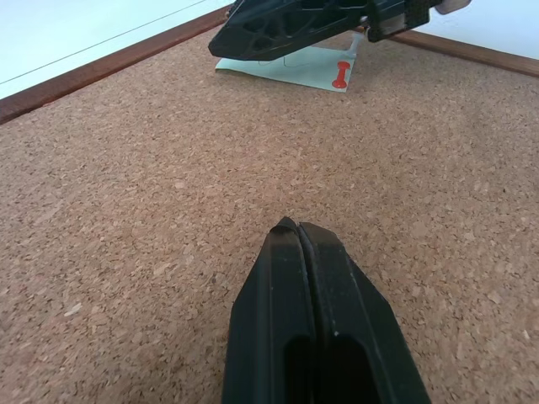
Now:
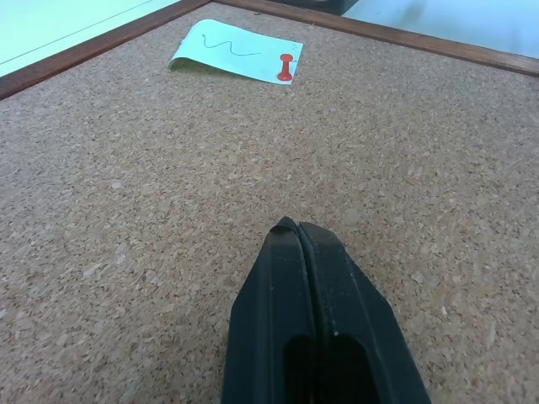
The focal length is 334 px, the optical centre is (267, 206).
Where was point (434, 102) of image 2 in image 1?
[495, 116]
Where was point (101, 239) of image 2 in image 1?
[168, 239]
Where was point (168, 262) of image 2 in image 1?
[236, 265]
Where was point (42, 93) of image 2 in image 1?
[101, 91]
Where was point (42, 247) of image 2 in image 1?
[111, 243]
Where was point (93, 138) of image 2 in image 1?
[154, 137]
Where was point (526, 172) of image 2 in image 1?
out of view
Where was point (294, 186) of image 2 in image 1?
[358, 195]
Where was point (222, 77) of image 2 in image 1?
[276, 81]
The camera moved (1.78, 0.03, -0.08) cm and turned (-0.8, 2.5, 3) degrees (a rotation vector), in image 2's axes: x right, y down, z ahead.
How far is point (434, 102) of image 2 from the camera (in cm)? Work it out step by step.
Match in image 1: (495, 116)
Lens distortion: small
With the camera's turn undone = (495, 116) rotated by (0.8, -2.5, -3) degrees = (470, 102)
Parallax in x = 470 - 434 = 36 px
Pixels from centre = 470 - 267 = 203 px
Depth = (focal length * move right - pixels from centre * move ahead) / parallax = (334 * 1.78 - 203 * (-0.08)) / 36 = (594.52 - (-16.24)) / 36 = 610.76 / 36 = 17.0 cm
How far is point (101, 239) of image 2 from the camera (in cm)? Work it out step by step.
Match in image 1: (168, 239)
Lens distortion: small
With the camera's turn undone = (168, 239) rotated by (0.8, -2.5, -3) degrees = (154, 240)
Parallax in x = 154 - 101 = 53 px
Pixels from centre = 154 - 267 = -113 px
Depth = (focal length * move right - pixels from centre * move ahead) / parallax = (334 * 1.78 - (-113) * (-0.08)) / 53 = (594.52 - 9.04) / 53 = 585.48 / 53 = 11.0 cm
